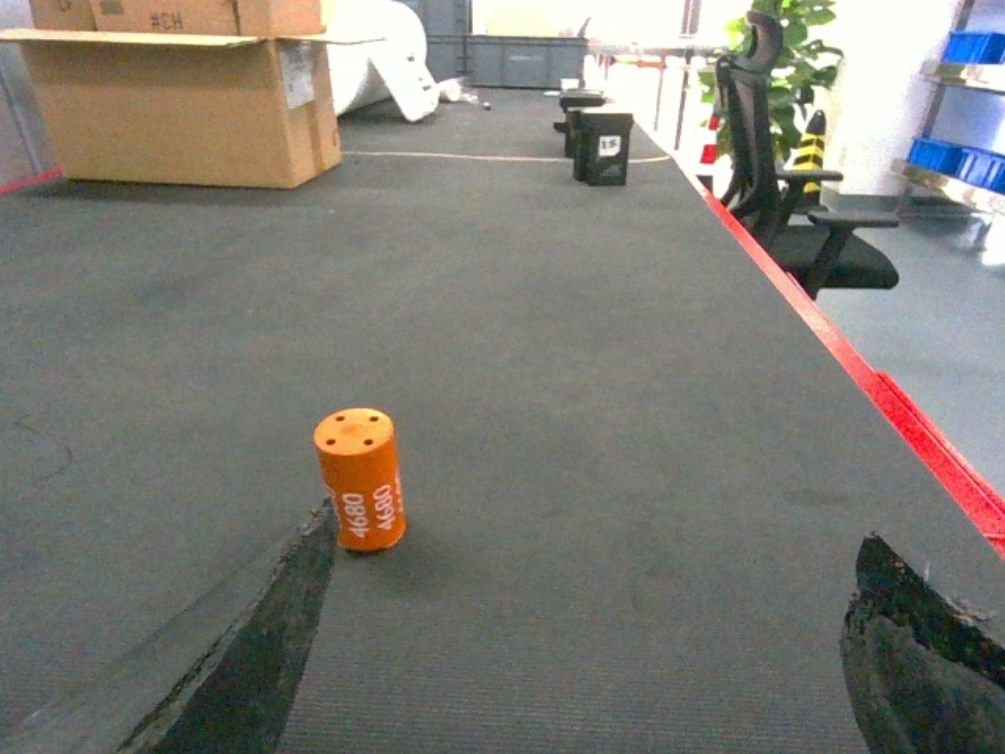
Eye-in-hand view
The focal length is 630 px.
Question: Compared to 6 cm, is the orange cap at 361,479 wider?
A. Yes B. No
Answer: B

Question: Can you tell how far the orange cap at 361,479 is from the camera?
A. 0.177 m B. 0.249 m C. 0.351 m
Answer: C

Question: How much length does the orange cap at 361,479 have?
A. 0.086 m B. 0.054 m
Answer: A

